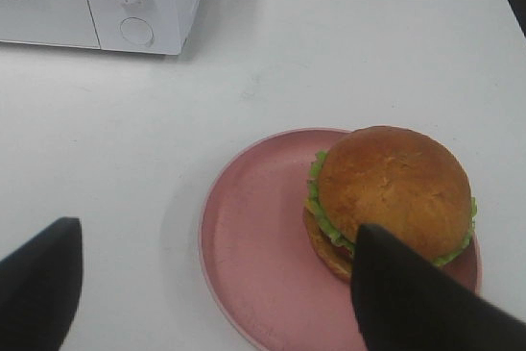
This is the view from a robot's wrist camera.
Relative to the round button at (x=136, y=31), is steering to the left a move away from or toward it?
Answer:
toward
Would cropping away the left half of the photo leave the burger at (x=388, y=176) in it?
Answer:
yes
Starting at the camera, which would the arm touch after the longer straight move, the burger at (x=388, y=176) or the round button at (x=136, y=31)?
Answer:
the round button
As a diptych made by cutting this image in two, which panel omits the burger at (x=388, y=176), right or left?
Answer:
left
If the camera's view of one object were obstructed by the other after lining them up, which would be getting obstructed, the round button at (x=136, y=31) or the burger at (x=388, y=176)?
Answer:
the round button
